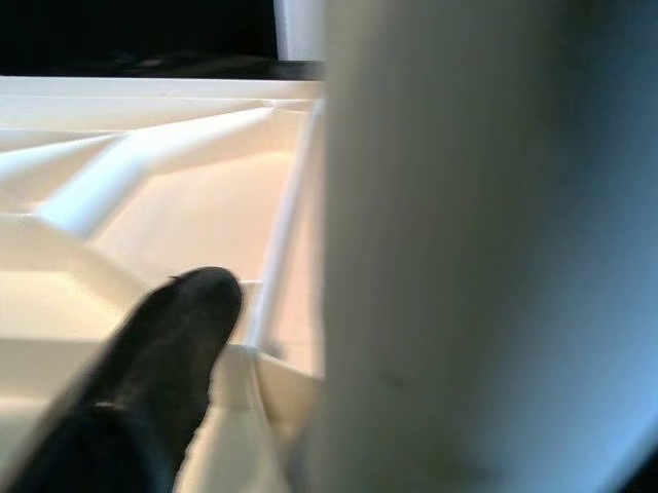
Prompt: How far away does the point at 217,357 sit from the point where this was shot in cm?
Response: 8.1 cm

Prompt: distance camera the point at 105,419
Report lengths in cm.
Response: 5.4 cm

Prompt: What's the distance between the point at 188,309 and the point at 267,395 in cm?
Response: 4.8 cm

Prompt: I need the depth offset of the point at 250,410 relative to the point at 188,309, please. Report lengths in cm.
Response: 3.5 cm

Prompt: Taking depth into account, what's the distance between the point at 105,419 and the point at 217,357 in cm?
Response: 2.8 cm

